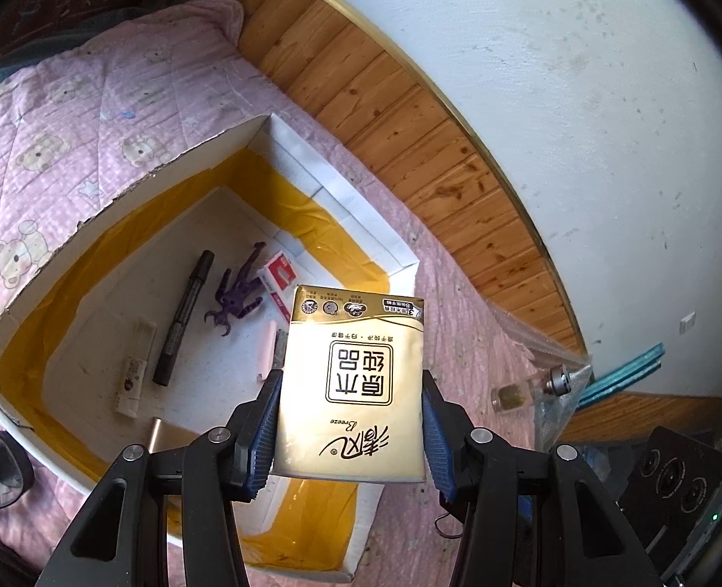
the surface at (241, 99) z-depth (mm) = 409
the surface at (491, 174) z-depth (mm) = 565
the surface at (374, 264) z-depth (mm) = 339
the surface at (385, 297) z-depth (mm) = 118
